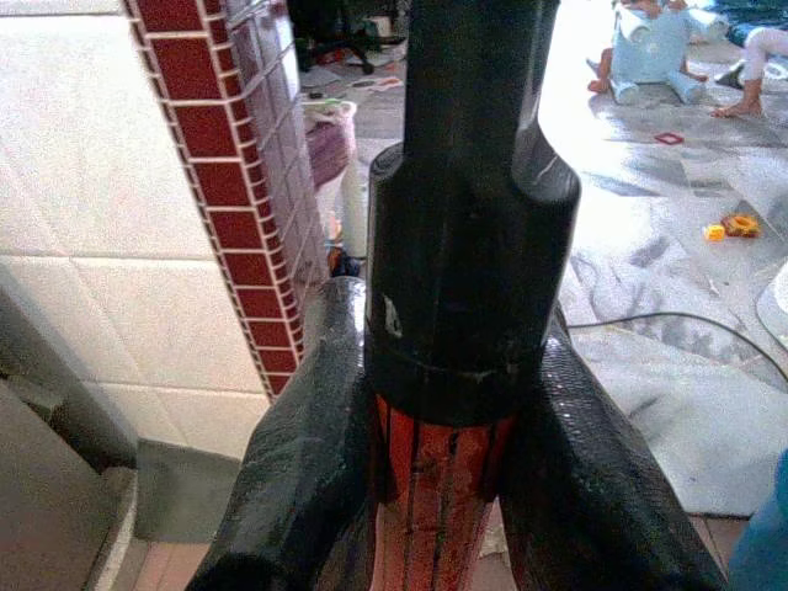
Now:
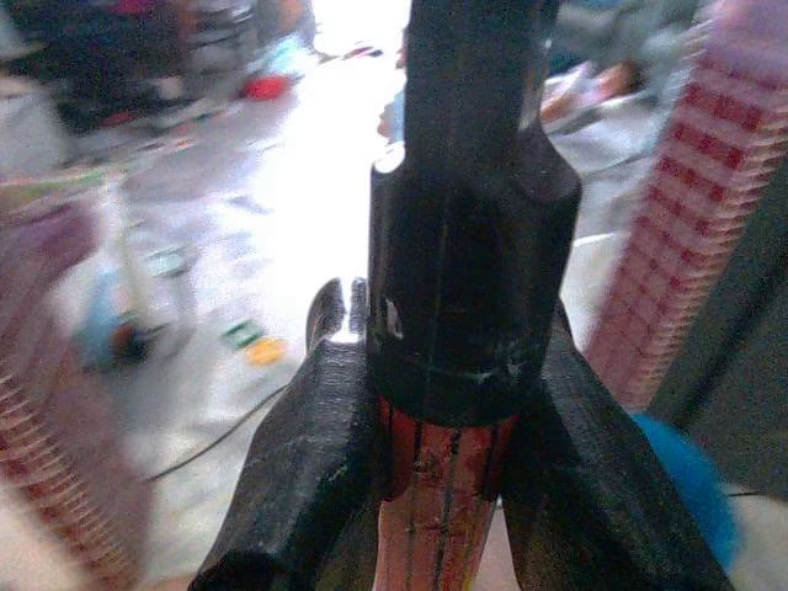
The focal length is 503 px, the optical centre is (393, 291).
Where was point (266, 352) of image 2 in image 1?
hidden
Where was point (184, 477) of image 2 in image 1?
hidden
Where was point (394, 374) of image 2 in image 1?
on the gripper
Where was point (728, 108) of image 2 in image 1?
out of view
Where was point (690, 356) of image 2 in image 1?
out of view
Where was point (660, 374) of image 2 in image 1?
out of view
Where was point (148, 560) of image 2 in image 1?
hidden
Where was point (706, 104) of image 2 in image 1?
out of view
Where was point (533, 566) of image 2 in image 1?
on the gripper
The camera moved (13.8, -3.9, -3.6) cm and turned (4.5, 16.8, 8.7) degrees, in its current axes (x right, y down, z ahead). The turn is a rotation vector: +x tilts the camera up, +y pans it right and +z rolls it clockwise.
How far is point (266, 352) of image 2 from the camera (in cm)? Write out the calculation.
In image 1: hidden, so can't triangulate
Estimated depth ≈ 119.7 cm
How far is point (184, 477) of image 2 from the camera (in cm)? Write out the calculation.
In image 1: hidden, so can't triangulate
Estimated depth ≈ 93.8 cm
